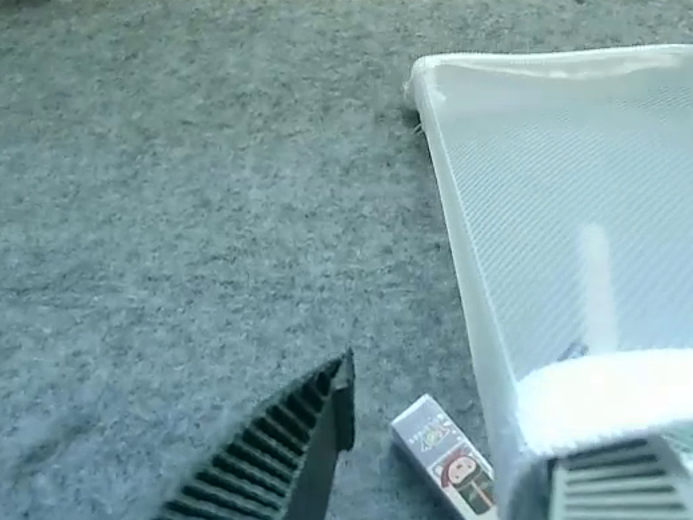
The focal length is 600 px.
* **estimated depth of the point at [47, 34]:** 0.34 m.
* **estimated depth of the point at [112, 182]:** 0.27 m.
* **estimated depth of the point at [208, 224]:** 0.25 m.
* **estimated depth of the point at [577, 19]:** 0.31 m.
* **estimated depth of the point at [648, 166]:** 0.23 m.
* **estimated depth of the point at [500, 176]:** 0.24 m.
